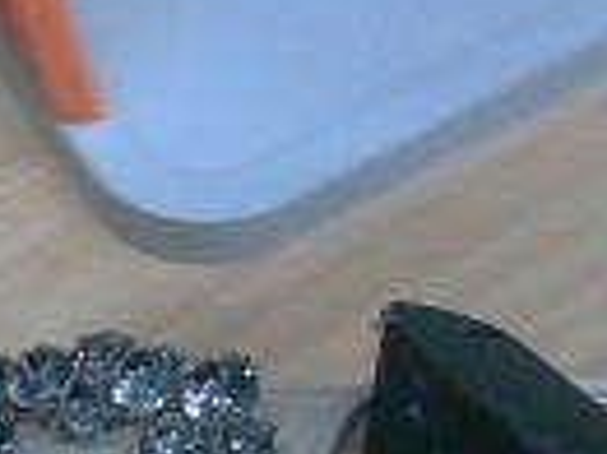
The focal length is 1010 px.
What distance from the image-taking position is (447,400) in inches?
3.67

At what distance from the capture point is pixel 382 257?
0.167 metres

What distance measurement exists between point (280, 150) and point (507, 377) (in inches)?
3.09

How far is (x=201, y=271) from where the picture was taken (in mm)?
162

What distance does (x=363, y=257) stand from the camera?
167 mm

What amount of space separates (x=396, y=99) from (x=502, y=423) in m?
0.093

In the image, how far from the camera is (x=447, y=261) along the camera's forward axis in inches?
6.61

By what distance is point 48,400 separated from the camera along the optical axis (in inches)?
4.54

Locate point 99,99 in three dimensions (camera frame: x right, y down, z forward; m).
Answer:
(-0.032, -0.021, 0.162)

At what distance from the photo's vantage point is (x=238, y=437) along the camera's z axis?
4.38 inches

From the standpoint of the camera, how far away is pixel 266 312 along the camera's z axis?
160mm

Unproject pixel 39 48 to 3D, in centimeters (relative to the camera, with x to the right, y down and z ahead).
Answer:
(-4.0, -2.8, 15.4)

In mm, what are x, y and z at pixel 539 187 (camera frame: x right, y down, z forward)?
(36, -6, 177)

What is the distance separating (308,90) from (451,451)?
0.092m

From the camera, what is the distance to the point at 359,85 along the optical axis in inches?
6.88
